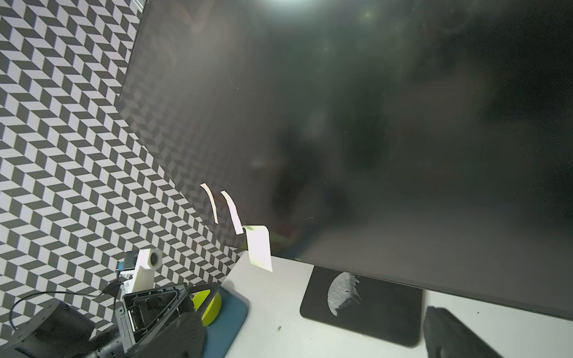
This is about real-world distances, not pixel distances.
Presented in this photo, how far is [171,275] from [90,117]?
46.4 cm

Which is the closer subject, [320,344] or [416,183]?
[416,183]

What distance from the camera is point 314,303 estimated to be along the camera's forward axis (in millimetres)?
487

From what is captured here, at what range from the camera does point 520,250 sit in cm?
14.9

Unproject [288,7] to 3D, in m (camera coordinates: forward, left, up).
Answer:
(0.147, -0.001, 0.100)

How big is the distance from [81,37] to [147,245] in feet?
1.697

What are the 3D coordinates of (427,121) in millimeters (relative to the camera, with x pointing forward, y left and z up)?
(139, -85, 32)

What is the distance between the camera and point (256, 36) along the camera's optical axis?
0.560 ft

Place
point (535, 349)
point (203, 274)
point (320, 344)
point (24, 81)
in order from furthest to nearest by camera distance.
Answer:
1. point (203, 274)
2. point (24, 81)
3. point (320, 344)
4. point (535, 349)

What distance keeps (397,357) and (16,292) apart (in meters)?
0.786

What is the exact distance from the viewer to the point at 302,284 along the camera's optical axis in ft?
1.780

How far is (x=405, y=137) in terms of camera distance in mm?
151

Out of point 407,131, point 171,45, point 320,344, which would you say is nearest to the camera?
point 407,131

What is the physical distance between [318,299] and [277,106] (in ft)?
1.381

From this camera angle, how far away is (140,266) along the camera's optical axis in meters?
0.332

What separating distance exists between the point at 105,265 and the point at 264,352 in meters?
0.471

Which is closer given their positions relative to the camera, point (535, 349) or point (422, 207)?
point (422, 207)

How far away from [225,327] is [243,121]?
540 mm

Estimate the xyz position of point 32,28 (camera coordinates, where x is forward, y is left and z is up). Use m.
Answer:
(0.522, 0.553, 0.306)

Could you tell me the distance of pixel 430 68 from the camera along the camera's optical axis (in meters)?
0.124

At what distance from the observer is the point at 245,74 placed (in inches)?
7.83

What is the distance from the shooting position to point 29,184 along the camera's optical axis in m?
0.526
